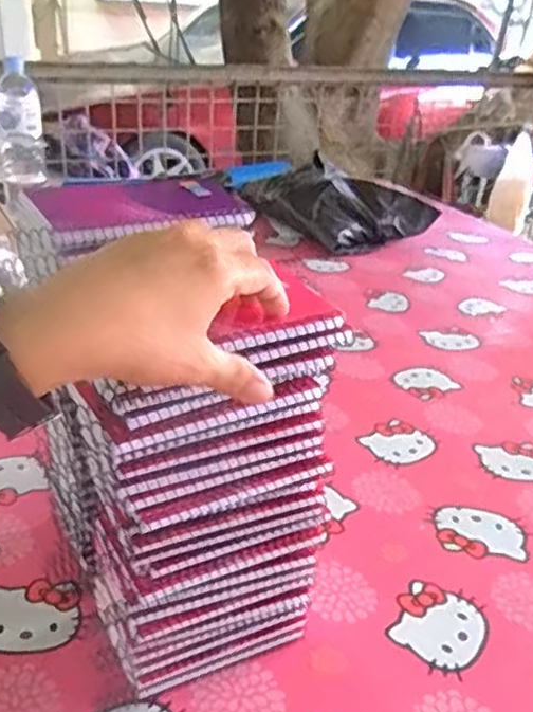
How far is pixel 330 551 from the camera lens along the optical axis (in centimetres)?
60.5

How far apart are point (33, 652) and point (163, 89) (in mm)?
1344

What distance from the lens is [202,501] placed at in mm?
413

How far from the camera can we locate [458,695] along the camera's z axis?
48.4cm

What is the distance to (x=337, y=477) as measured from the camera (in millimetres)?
702

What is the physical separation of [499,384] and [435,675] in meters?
0.487

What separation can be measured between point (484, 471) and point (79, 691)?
46.3cm

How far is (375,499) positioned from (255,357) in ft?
1.129

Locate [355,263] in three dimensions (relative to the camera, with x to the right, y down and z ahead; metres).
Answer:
(0.153, -0.154, 1.273)

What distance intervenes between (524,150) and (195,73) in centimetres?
90.8

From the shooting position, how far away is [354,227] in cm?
133.3

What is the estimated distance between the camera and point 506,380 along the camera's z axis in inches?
36.50

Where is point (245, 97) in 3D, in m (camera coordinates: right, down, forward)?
(-0.047, -0.553, 1.652)

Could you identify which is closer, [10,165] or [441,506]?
[441,506]

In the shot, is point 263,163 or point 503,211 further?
point 503,211

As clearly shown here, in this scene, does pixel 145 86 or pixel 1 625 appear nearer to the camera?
pixel 1 625

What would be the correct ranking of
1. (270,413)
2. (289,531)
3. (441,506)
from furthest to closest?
(441,506), (289,531), (270,413)

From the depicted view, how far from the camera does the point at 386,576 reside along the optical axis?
58.6cm

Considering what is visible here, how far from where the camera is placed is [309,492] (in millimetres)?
454

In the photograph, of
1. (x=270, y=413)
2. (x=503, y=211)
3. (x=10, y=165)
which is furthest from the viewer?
(x=503, y=211)

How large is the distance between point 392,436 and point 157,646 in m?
0.413

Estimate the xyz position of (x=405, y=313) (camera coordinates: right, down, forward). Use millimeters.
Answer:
(208, -60, 1103)

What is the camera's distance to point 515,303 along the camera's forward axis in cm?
118.6
